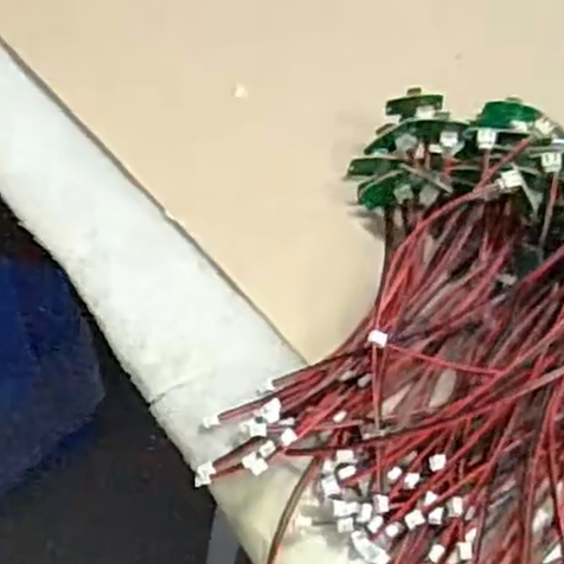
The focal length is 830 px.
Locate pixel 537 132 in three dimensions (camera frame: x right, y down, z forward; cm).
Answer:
(12.4, -7.1, 44.0)

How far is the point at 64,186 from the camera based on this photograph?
44.2 centimetres

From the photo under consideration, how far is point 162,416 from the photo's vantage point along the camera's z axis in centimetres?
38.6

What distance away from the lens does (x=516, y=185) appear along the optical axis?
0.41m

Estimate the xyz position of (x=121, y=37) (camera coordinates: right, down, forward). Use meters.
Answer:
(-0.115, -0.169, 0.595)

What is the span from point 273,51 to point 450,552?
14.96 inches

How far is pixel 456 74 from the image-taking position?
1.928ft

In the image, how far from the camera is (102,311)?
1.354ft

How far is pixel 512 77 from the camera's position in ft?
1.92

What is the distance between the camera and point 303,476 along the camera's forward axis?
0.37m

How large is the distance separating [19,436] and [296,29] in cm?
64.5

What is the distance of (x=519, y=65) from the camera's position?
1.926 ft

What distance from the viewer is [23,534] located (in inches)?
40.29

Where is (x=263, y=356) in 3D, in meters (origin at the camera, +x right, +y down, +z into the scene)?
(-0.010, 0.037, 0.403)

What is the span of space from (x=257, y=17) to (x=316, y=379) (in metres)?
0.32
